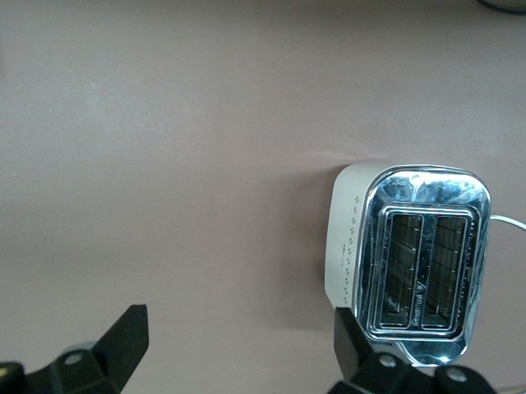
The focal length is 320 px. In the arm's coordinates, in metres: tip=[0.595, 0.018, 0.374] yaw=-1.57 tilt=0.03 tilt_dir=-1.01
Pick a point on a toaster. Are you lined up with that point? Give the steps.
Toaster: at (408, 229)
Where the gripper would land: (251, 210)
Gap right in the image ≈ 0.191 m
Gap up in the image ≈ -0.002 m
Image right, in the arm's axes = (cos(yaw), sin(yaw)) = (cos(-1.57), sin(-1.57)) = (0.001, -1.000)
Image up, in the arm's axes = (-sin(yaw), cos(yaw)) = (1.000, 0.001)
Move = gap right × image right + gap up × image up = 0.191 × (0.001, -1.000) + (-0.002) × (1.000, 0.001) = (-0.002, -0.191) m
New position = tip + move = (0.595, 0.018) + (-0.002, -0.191) = (0.593, -0.173) m
Distance to move = √((-0.002)² + (-0.191)²) = 0.191 m
Lined up (within 0.02 m)? 0.191 ≥ 0.02, so no
